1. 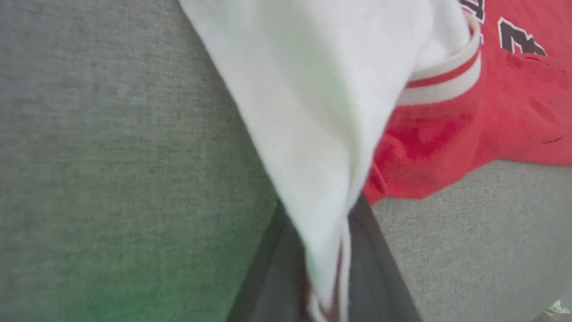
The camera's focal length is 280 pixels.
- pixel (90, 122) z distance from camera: 7.7 centimetres
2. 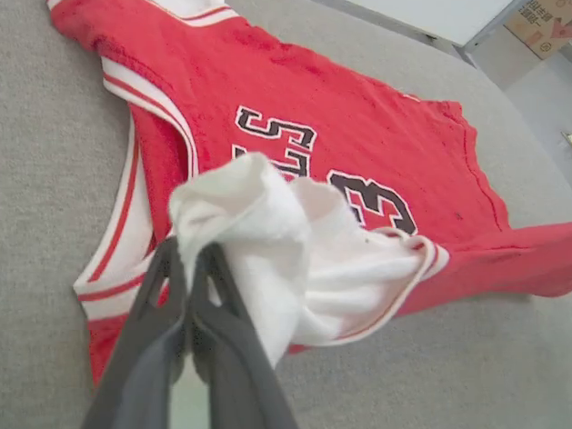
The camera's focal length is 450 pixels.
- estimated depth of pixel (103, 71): 25.0 centimetres
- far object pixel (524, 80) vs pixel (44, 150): pixel (524, 80)
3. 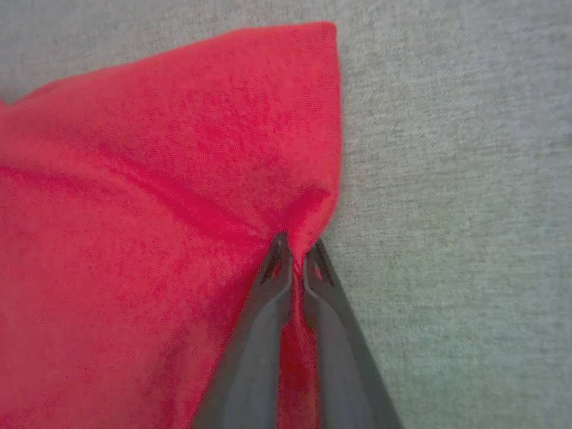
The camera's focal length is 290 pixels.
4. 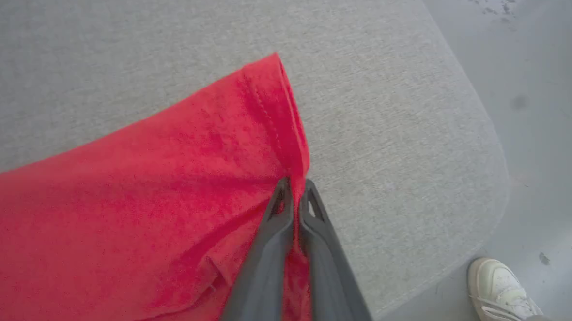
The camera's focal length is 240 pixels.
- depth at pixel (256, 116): 14.4 centimetres
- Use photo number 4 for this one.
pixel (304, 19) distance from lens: 18.7 centimetres
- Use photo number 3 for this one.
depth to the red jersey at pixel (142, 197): 10.8 centimetres
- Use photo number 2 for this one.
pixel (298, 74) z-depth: 37.7 centimetres
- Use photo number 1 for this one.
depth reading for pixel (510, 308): 16.0 centimetres
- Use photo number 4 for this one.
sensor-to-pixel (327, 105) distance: 17.0 centimetres
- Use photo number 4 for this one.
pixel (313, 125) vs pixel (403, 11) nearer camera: pixel (313, 125)
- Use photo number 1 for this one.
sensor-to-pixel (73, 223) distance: 7.6 centimetres
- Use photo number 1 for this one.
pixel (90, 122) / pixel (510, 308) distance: 23.3 centimetres
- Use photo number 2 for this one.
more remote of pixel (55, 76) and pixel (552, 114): pixel (552, 114)
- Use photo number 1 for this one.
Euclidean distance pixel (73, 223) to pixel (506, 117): 18.6 centimetres
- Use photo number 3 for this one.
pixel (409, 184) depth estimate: 8.7 centimetres
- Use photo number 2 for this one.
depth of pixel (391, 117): 42.8 centimetres
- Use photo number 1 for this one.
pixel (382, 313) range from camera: 5.6 centimetres
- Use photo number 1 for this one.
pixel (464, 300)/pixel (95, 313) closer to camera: pixel (95, 313)
